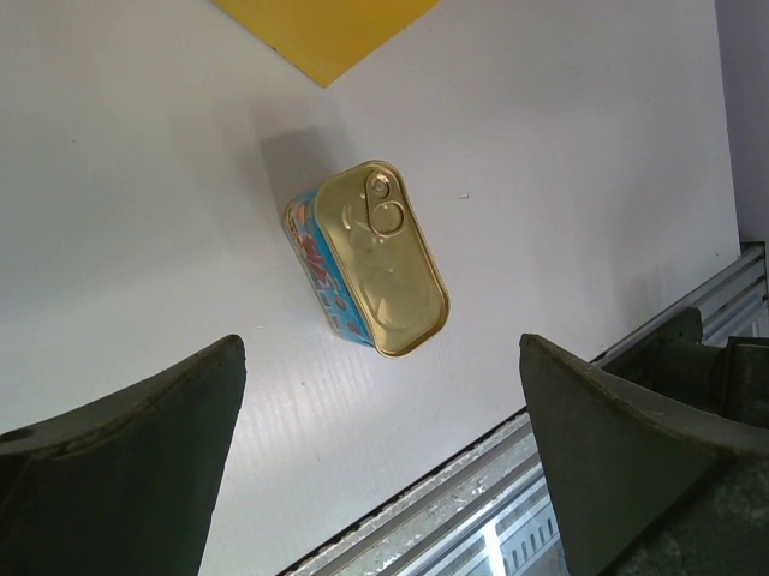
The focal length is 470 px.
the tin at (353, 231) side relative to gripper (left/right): left
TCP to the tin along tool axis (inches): 3.6
